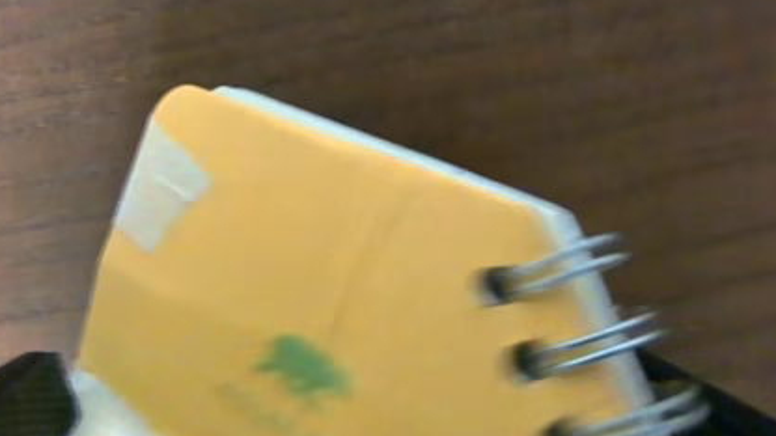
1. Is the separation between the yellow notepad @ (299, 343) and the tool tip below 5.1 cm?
yes
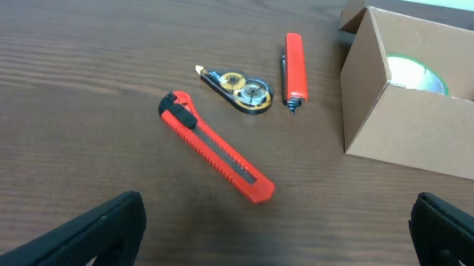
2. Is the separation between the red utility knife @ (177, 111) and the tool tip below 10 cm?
no
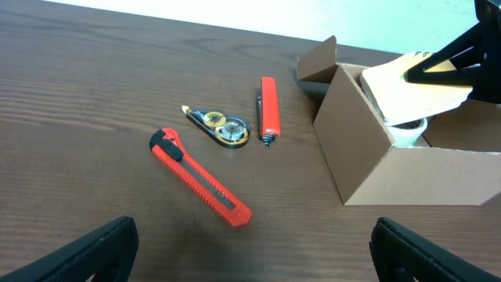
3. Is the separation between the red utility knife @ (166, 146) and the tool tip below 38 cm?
yes
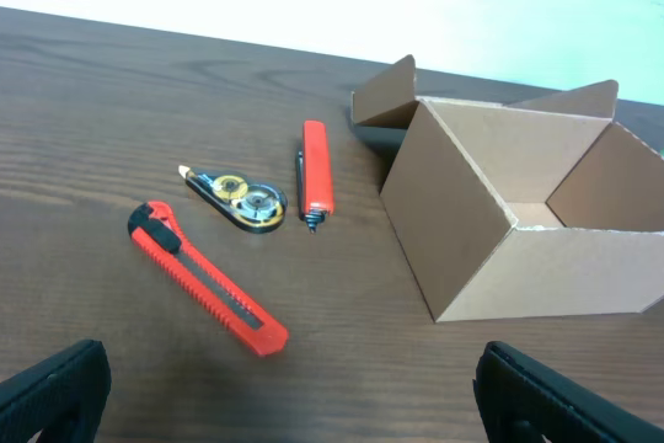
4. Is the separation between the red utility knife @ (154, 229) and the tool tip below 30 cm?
yes
